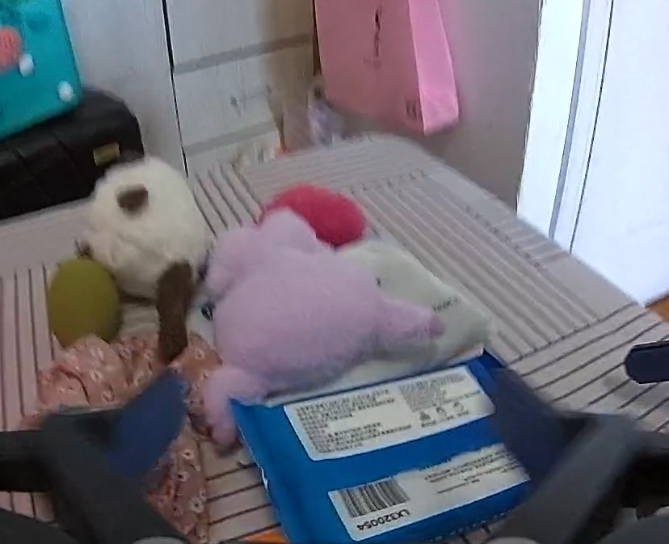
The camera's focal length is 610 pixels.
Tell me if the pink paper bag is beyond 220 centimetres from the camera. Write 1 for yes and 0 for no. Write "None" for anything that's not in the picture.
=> 0
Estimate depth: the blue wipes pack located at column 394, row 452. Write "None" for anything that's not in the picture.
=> The blue wipes pack located at column 394, row 452 sits about 21.6 centimetres away.
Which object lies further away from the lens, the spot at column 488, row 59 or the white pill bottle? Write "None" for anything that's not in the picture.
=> None
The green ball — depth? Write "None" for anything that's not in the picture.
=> Maybe 27.3 centimetres.
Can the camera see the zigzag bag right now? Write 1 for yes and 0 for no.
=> 0
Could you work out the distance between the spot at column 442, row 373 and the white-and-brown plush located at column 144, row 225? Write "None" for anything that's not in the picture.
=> It comes to 16.1 centimetres.
